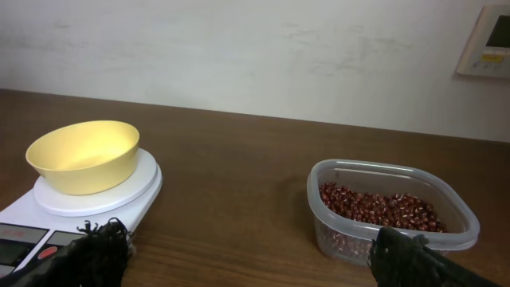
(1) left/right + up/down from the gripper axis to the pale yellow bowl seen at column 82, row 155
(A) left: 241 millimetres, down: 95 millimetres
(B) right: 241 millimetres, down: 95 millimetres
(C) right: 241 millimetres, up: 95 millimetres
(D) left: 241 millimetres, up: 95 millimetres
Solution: (A)
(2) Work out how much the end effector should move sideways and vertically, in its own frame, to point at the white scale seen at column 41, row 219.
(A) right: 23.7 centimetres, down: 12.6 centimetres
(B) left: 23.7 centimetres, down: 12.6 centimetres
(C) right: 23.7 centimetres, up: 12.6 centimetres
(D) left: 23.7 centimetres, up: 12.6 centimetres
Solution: (B)
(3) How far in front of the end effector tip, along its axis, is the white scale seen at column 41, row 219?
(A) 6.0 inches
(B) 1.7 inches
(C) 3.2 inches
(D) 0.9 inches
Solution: (A)
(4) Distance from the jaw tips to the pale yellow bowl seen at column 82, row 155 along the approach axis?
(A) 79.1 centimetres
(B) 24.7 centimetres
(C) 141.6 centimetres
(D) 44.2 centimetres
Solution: (B)
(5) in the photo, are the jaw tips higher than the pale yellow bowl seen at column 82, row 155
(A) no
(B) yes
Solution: (A)
